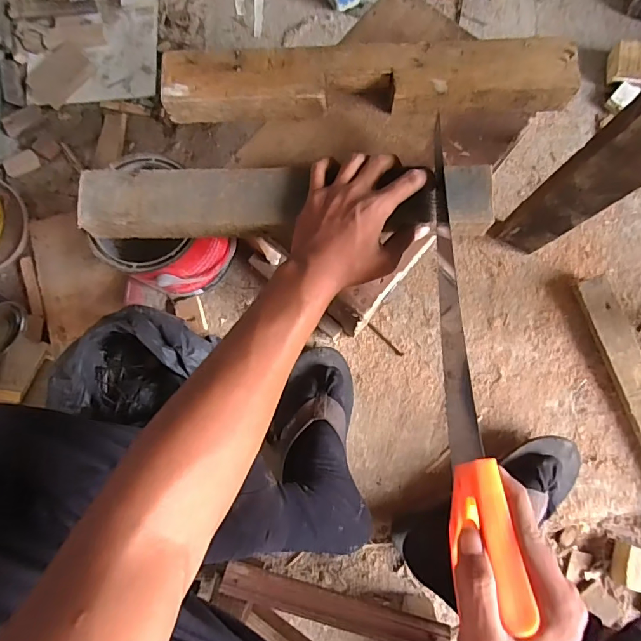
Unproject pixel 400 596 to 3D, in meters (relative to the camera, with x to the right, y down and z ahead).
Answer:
(0.117, 0.403, 0.649)

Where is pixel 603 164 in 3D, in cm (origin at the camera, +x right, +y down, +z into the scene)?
(27.0, -14.9, 42.5)

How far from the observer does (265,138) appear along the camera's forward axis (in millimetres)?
487

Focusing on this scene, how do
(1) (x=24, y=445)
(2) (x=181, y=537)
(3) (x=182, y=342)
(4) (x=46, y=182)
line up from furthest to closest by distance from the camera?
(4) (x=46, y=182) > (3) (x=182, y=342) > (1) (x=24, y=445) > (2) (x=181, y=537)

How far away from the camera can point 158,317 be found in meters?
0.54

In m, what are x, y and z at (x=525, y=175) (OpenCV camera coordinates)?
(0.323, -0.228, 0.701)

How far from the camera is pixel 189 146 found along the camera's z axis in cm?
72.5

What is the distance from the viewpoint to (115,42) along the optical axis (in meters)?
0.75

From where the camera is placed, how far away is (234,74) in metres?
0.45

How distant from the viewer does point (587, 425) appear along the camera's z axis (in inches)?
25.09

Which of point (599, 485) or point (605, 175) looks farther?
point (599, 485)

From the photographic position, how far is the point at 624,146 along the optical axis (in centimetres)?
39.1

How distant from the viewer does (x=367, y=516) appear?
22.43 inches

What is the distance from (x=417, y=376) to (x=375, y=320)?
10.4 centimetres

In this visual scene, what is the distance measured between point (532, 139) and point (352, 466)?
0.57 metres

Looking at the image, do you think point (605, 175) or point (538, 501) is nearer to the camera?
point (605, 175)

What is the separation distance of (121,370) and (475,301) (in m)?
0.53

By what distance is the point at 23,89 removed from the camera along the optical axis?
2.408 ft

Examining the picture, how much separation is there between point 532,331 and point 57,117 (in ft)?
2.72

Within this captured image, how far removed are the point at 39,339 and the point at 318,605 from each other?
54.6 cm

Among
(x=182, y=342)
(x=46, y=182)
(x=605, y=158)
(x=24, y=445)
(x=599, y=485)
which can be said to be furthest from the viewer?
(x=46, y=182)

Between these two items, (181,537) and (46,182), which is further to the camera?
(46,182)

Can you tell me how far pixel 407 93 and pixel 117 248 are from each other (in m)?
0.43
